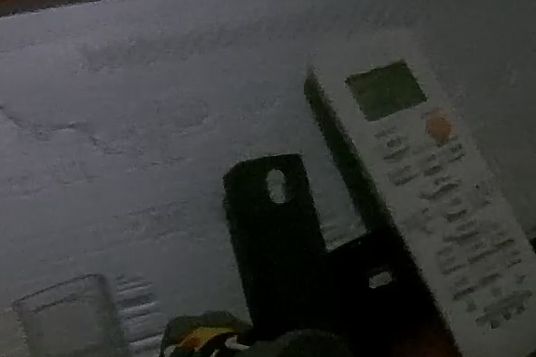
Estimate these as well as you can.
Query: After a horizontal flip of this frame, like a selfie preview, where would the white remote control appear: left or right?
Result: Left
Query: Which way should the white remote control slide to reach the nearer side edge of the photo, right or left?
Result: Right
